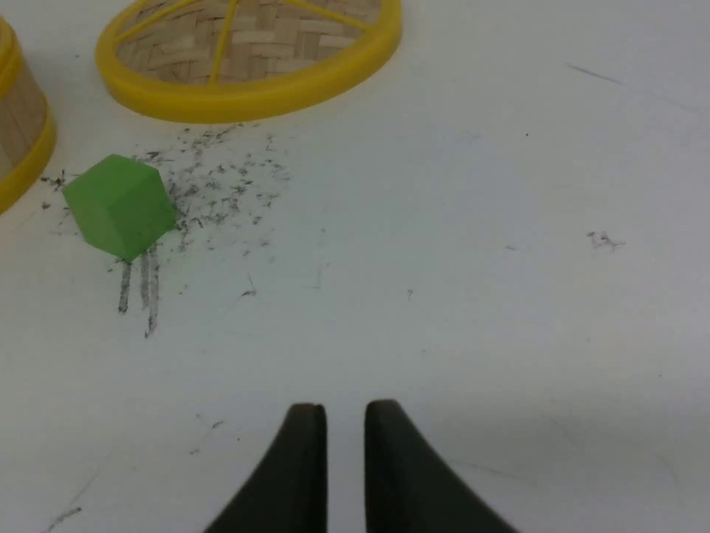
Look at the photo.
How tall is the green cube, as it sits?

I'd say 1.4 inches.

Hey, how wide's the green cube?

About 2.0 inches, judging by the image.

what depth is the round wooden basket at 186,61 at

That's 17.3 inches.

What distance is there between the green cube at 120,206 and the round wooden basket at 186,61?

It's about 6.4 inches.

